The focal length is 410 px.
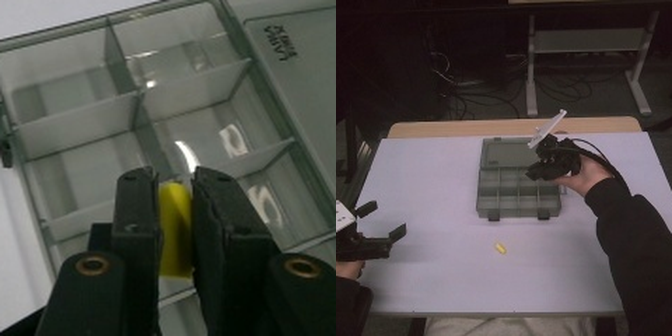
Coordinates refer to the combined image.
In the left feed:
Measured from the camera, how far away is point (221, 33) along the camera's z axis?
0.240 meters

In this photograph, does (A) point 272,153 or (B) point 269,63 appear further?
(B) point 269,63

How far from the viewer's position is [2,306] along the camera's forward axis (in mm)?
196

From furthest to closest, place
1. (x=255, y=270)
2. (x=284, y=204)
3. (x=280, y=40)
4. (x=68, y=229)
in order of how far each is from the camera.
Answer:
1. (x=280, y=40)
2. (x=284, y=204)
3. (x=68, y=229)
4. (x=255, y=270)

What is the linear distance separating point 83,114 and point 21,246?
0.076 meters

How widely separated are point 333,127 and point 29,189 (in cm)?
17.9

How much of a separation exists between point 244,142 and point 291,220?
0.051m

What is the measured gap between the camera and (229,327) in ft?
0.231

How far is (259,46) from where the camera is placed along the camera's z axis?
0.251m

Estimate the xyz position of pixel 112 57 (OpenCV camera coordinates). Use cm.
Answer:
(-3.1, -6.1, 22.6)

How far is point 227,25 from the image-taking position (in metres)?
0.232

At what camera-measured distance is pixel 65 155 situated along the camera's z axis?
0.227 m

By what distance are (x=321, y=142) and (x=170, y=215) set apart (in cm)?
18.4

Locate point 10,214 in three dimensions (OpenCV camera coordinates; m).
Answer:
(-0.084, 0.025, 0.212)

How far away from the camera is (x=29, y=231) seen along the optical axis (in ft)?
0.690

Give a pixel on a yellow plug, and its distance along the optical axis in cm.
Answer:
[172,220], 8.7 cm

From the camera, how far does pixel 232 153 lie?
0.242 m

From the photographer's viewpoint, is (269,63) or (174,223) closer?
(174,223)
